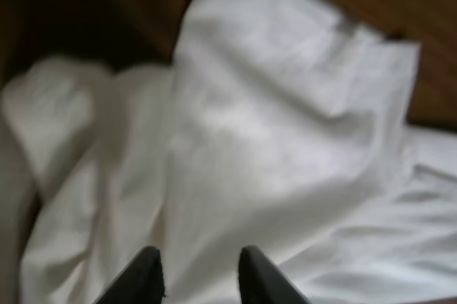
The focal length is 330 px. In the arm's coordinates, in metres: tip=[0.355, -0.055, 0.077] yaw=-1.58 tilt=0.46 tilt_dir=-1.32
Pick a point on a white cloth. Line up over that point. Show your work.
White cloth: at (256, 149)
Going straight down, the gripper lands at: (131, 166)
Error right in the image ≈ 0.075 m
Error up in the image ≈ -0.005 m, ignoring height (the point only appears above the landing spot because of the viewpoint)
Image right, in the arm's axes = (cos(yaw), sin(yaw)) = (cos(-1.58), sin(-1.58)) = (-0.009, -1.000)
Image up, in the arm's axes = (-sin(yaw), cos(yaw)) = (1.000, -0.009)
Move = error right × image right + error up × image up = 0.075 × (-0.009, -1.000) + (-0.005) × (1.000, -0.009) = (-0.006, -0.075) m
Goal = tip + move = (0.355, -0.055) + (-0.006, -0.075) = (0.349, -0.130) m
Distance to move = √((-0.006)² + (-0.075)²) = 0.075 m
Lined up before moving (within 0.02 m)? 0.075 ≥ 0.02, so no
